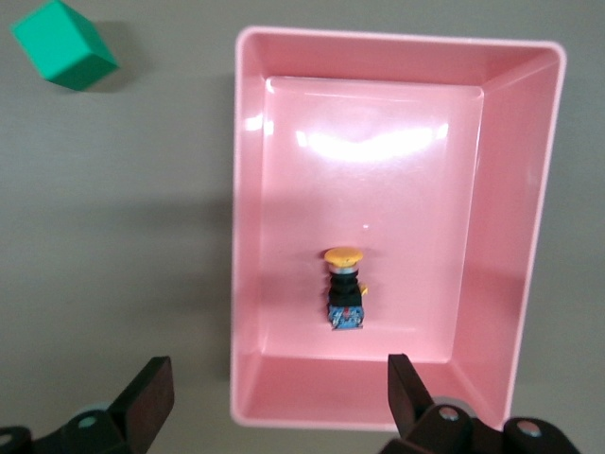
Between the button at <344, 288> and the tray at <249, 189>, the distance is 13.8 centimetres.
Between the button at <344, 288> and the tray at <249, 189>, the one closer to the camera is the tray.
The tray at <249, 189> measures 23.6 centimetres across.
